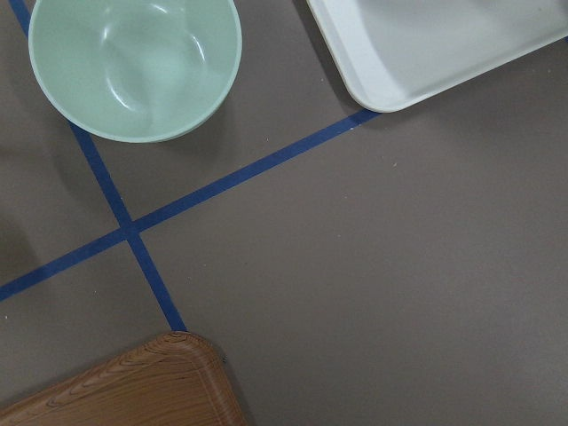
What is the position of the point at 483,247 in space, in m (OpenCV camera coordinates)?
(0.161, 0.026, 0.333)

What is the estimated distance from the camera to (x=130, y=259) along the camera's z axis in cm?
31.2

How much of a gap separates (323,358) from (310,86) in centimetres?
21.4

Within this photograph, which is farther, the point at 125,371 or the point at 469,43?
the point at 469,43

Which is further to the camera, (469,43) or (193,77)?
(469,43)

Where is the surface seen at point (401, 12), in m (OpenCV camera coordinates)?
(0.096, -0.164, 0.334)

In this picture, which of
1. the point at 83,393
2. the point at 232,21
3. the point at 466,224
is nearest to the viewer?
the point at 232,21

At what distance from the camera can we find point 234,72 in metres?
0.266

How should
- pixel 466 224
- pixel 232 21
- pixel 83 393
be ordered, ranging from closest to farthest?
pixel 232 21 → pixel 83 393 → pixel 466 224

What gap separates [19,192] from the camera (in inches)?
12.09

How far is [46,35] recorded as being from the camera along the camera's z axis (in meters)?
0.266

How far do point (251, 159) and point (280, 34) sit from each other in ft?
0.336

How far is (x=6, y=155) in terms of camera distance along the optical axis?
30.7 cm

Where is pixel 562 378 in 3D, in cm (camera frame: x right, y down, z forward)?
(22.7, 13.4, 33.4)

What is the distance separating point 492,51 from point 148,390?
1.239 ft

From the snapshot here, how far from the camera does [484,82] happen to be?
1.115ft

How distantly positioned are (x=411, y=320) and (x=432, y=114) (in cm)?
16.7

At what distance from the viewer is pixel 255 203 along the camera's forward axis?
1.053 feet

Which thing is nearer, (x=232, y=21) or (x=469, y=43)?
(x=232, y=21)

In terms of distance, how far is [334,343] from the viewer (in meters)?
0.321

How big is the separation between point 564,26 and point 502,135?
0.359 ft

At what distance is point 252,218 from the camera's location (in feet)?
1.051

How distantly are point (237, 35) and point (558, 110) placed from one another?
0.274 meters
